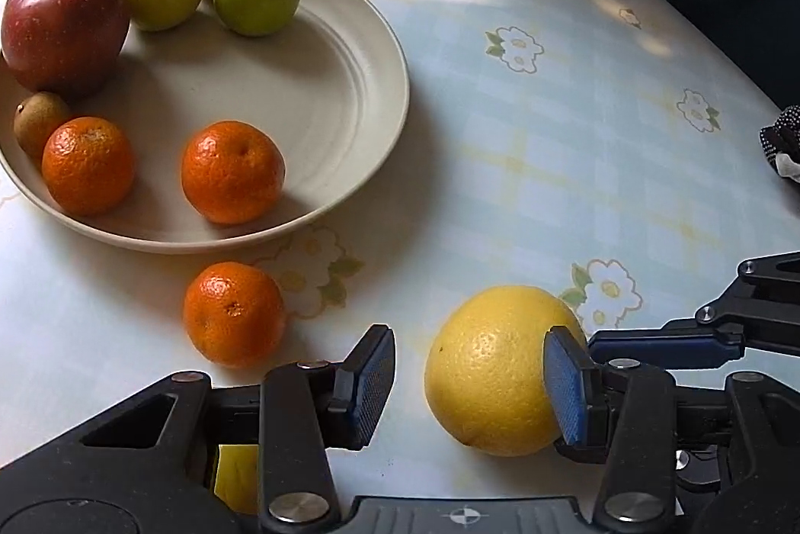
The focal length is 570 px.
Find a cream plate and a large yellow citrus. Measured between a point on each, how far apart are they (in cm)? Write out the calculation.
Cream plate: at (322, 85), depth ≈ 26.7 cm
Large yellow citrus: at (487, 395), depth ≈ 15.1 cm
Difference across the image ≈ 13.3 cm
Depth difference = 26.7 − 15.1 = 11.6 cm
Distance = √(difference across the image² + depth difference²) = √(13.3² + 11.6²) = 17.6 cm
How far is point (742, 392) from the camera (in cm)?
8.7
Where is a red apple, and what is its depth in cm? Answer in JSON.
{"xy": [68, 10], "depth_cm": 17.1}
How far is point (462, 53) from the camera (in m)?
0.33
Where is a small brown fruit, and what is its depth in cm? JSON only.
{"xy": [39, 113], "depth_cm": 17.1}
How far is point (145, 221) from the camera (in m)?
0.19
